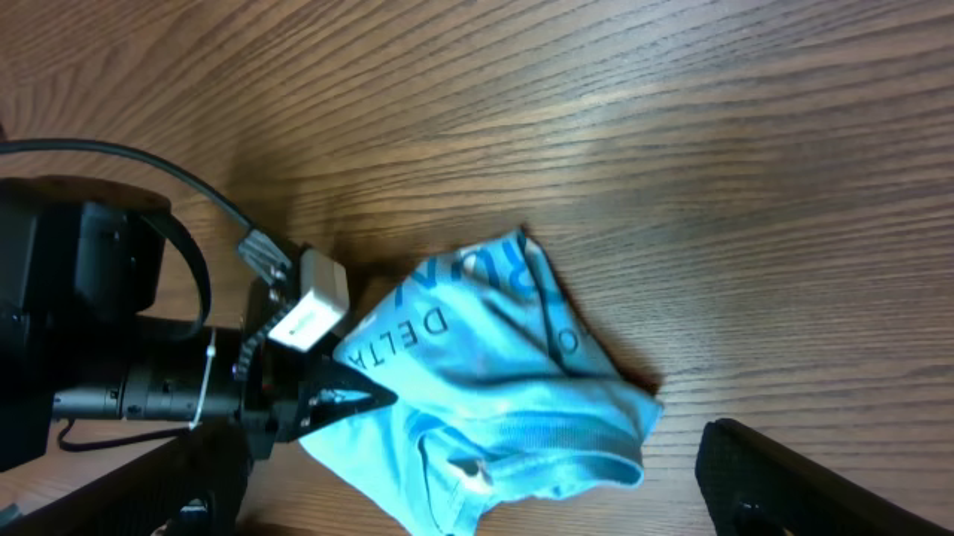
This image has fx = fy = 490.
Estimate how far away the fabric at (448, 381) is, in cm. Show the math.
Real span ≈ 14.8 cm
Opposite edges: (385, 299), (536, 496)
Apparent span = √((536 - 385)² + (496 - 299)²) = 248 px
Distance from the camera = focal length · real span / apparent span = 490 · 14.8 / 248 = 29.2 cm
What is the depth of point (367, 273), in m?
0.347
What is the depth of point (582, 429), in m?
0.273
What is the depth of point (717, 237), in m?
0.253
